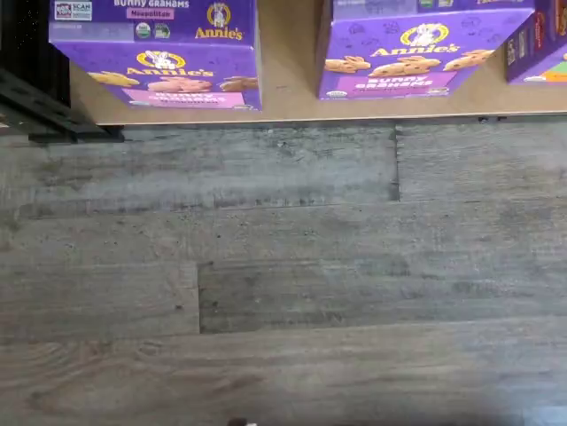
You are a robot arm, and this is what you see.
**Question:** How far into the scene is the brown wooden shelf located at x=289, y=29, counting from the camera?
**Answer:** ~22.2 inches

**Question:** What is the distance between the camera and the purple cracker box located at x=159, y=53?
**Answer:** ~14.8 inches

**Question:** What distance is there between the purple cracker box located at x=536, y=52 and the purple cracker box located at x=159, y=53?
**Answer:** ~13.4 inches

